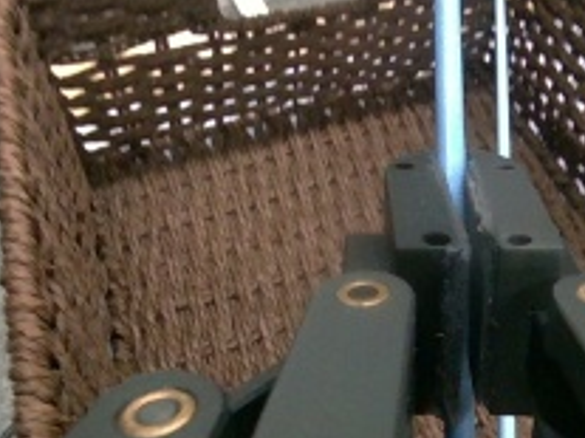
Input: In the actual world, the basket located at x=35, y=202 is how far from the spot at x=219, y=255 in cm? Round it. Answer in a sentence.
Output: I'd say 12 cm.
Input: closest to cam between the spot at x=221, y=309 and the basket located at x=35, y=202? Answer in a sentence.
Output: The closer one is the basket located at x=35, y=202.
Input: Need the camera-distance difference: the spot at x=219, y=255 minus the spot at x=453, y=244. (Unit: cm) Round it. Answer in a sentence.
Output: The spot at x=219, y=255 is farther by 22 cm.
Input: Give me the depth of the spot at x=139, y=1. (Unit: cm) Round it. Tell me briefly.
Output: 30 cm from the camera.
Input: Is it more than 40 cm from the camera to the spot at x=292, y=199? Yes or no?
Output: no
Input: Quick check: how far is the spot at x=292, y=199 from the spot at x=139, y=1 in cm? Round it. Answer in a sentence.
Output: It's about 12 cm.
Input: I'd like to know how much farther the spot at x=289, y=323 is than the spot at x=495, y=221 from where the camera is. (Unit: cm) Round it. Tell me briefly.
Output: Close to 19 cm.
